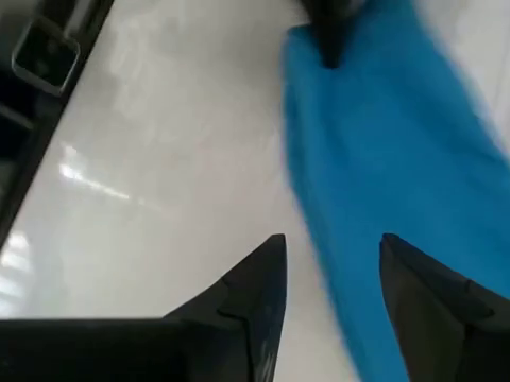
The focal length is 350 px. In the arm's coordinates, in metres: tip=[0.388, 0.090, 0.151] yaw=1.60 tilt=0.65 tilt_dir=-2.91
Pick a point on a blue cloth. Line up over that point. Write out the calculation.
Blue cloth: pixel (402, 171)
Spot straight below the gripper: (343, 271)
Gap right in the picture ≈ 0.045 m
Gap up in the picture ≈ 0.072 m
Picture right, in the arm's axes = (cos(yaw), sin(yaw)) = (cos(1.60), sin(1.60)) = (-0.029, 1.000)
Picture up, in the arm's axes = (-sin(yaw), cos(yaw)) = (-1.000, -0.029)
Move = gap right · picture right + gap up · picture up = 0.045 · (-0.029, 1.000) + 0.072 · (-1.000, -0.029) = (-0.073, 0.043) m
Goal = tip + move = (0.388, 0.090) + (-0.073, 0.043) = (0.315, 0.133) m
Length of the move = √((-0.073)² + 0.043²) = 0.085 m
Lined up to begin with (within 0.02 m)? 0.085 ≥ 0.02, so no
